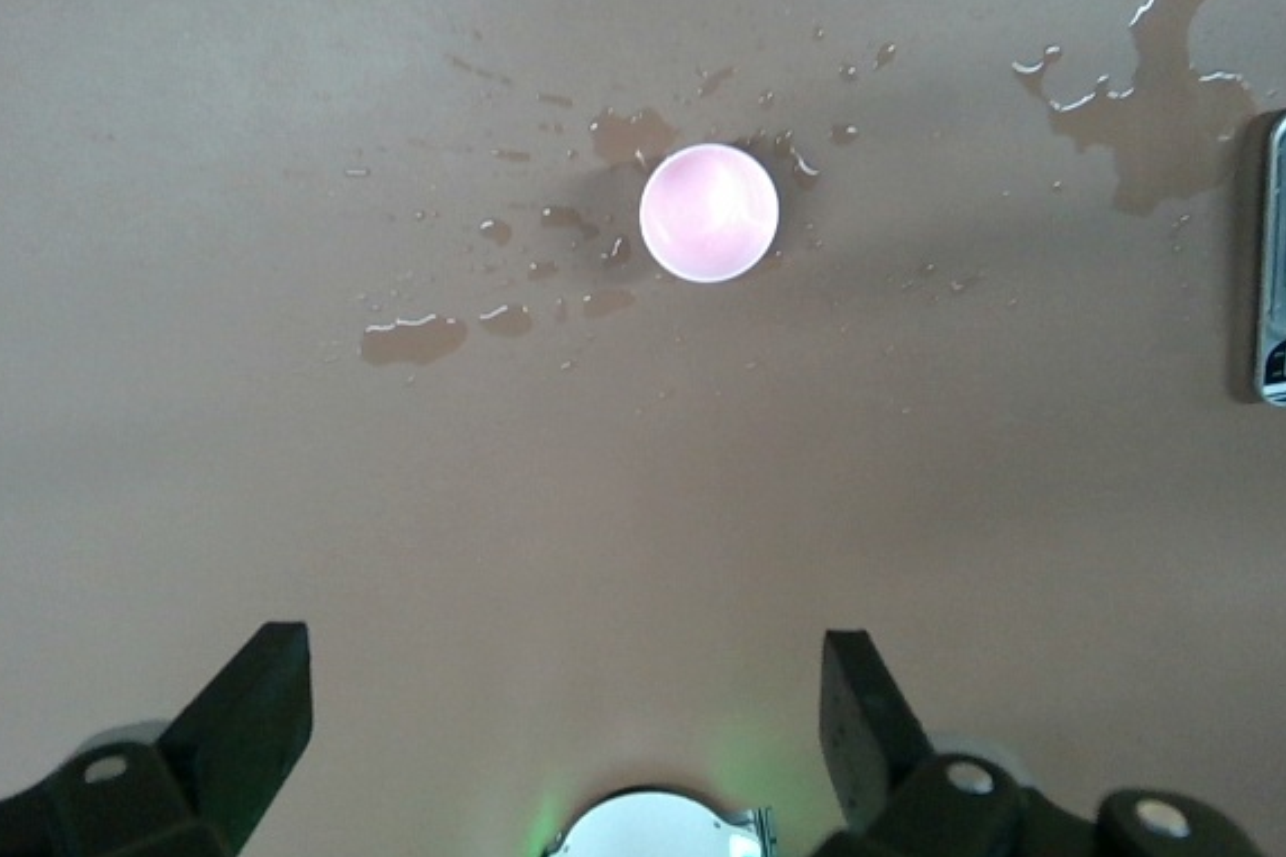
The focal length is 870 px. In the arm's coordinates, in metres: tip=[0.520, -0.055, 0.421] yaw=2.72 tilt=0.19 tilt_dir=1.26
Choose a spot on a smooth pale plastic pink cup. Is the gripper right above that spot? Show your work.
Smooth pale plastic pink cup: pixel (708, 205)
Spot straight below the gripper: (591, 270)
Error right in the image ≈ 0.073 m
Error up in the image ≈ 0.045 m
Image right, in the arm's axes = (cos(yaw), sin(yaw)) = (cos(2.72), sin(2.72)) = (-0.912, 0.409)
Image up, in the arm's axes = (-sin(yaw), cos(yaw)) = (-0.409, -0.912)
Move = error right × image right + error up × image up = 0.073 × (-0.912, 0.409) + 0.045 × (-0.409, -0.912) = (-0.085, -0.011) m
Goal = tip + move = (0.520, -0.055) + (-0.085, -0.011) = (0.435, -0.066) m
Distance to move = √((-0.085)² + (-0.011)²) = 0.086 m
Lined up (within 0.02 m)? 0.086 ≥ 0.02, so no
